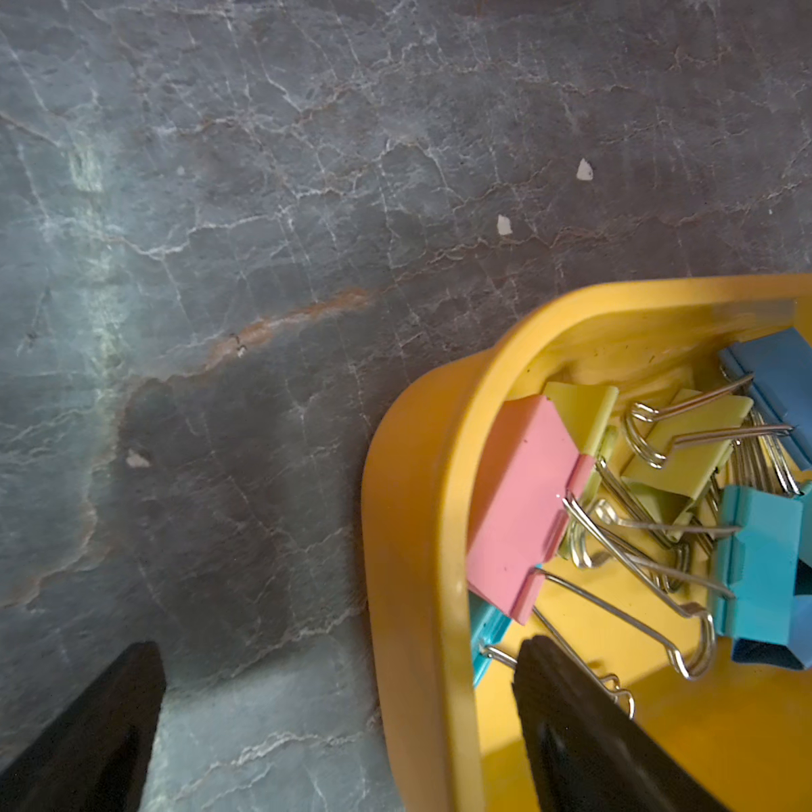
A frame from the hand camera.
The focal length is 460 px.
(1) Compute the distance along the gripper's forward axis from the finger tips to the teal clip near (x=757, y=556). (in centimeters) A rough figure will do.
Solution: 7 centimetres
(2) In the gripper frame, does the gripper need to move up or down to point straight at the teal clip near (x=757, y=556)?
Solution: down
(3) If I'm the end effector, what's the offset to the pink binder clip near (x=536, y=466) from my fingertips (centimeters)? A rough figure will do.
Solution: right: 6 centimetres / up: 1 centimetre / forward: 5 centimetres
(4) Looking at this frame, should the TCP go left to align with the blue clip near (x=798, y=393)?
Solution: no
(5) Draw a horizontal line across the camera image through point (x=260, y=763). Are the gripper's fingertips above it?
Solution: yes
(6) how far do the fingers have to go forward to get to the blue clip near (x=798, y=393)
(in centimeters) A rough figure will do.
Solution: 9 centimetres
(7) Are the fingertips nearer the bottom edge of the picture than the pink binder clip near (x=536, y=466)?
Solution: yes
